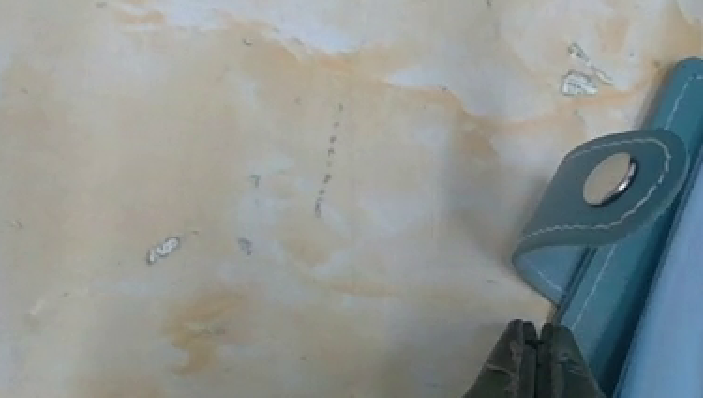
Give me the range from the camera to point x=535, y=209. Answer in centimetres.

15.5 centimeters

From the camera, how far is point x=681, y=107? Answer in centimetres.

16.0 centimeters

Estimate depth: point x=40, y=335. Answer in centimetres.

13.9 centimeters

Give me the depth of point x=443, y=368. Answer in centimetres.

14.6 centimeters

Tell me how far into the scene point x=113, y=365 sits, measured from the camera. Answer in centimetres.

13.9 centimeters

